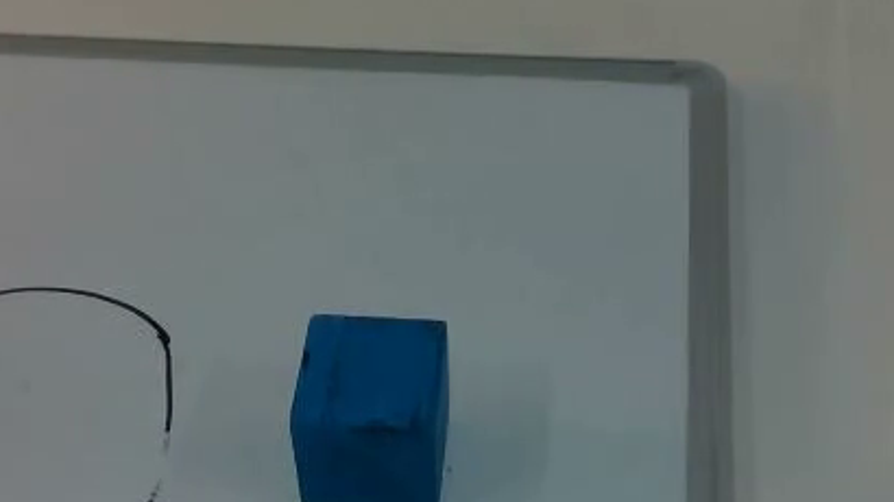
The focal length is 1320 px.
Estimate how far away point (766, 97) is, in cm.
63.8
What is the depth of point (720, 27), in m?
0.677
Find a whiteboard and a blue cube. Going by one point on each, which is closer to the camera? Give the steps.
Whiteboard: pixel (44, 271), depth: about 56.9 cm
Blue cube: pixel (369, 417), depth: about 44.1 cm
Comparison: 44.1 < 56.9
Closer to the camera: blue cube
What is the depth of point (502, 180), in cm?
59.7
